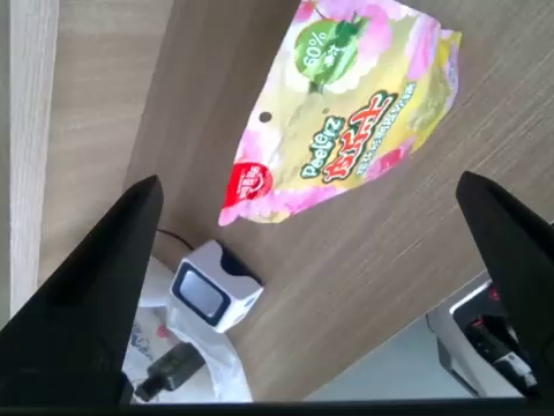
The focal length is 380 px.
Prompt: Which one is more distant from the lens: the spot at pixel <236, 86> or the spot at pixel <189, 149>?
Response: the spot at pixel <189, 149>

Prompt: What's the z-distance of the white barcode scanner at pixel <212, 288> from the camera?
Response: 520 mm

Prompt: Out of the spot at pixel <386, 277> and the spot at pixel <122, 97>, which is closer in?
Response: the spot at pixel <386, 277>

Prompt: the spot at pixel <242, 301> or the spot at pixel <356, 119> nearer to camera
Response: the spot at pixel <356, 119>

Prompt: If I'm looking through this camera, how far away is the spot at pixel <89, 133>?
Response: 511 mm

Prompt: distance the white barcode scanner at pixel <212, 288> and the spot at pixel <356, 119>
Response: 354 mm

